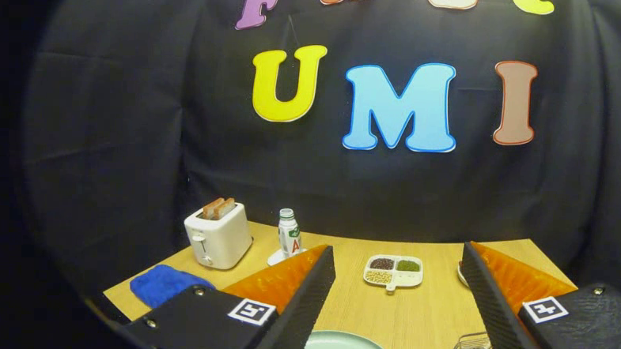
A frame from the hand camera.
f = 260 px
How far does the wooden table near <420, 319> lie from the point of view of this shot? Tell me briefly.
Roughly 449 mm from the viewpoint.
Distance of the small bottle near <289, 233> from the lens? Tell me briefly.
The camera is 703 mm from the small bottle near <289, 233>.
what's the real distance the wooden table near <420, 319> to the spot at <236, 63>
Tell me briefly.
Close to 1190 mm.
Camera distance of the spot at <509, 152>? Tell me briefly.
629 mm, roughly.
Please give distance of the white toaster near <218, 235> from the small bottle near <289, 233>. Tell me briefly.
Estimated: 202 mm.
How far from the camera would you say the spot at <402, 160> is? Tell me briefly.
778 mm or so.
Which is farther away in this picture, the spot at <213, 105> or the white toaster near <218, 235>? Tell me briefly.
That would be the spot at <213, 105>.
